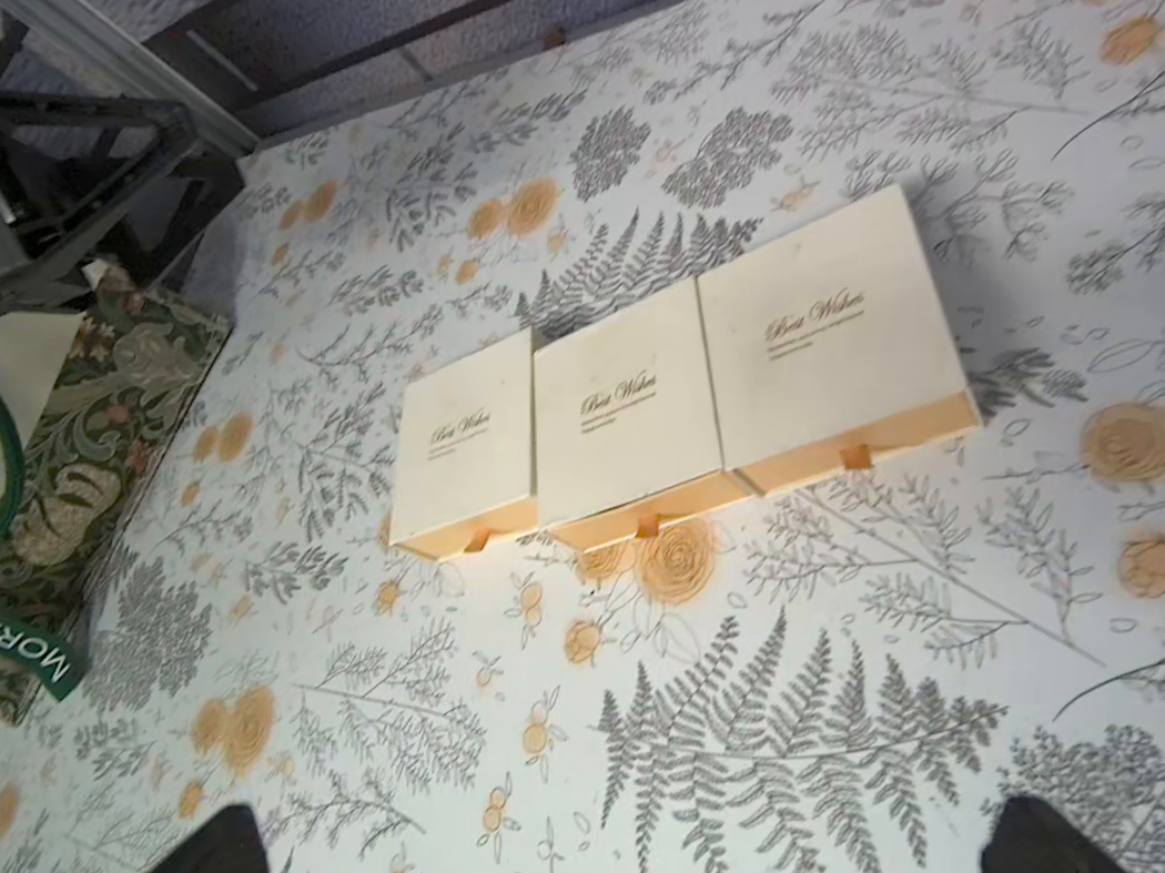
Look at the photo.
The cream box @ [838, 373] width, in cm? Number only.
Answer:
8.9
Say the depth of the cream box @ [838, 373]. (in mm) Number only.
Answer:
280
